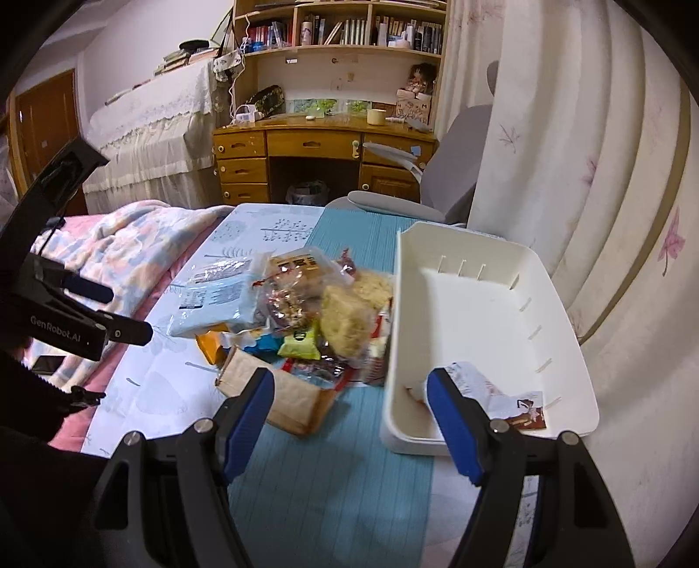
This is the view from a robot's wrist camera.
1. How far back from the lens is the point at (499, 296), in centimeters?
Its depth is about 41.2cm.
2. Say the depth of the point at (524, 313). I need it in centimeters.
The depth is 37.9cm.
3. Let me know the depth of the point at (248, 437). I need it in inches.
It's about 3.3in away.
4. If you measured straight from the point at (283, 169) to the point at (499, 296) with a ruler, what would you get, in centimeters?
About 143.1cm, straight-line.
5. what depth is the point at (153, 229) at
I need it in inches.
Around 28.3in.
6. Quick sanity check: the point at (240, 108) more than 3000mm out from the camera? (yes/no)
no
